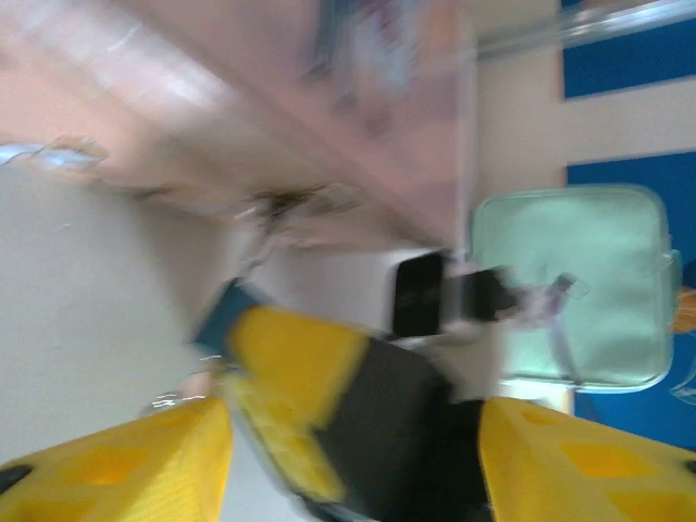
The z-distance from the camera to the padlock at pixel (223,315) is 13 cm.
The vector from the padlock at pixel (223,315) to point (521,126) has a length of 72 cm.
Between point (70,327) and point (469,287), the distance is 16 cm.
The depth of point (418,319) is 20 cm.
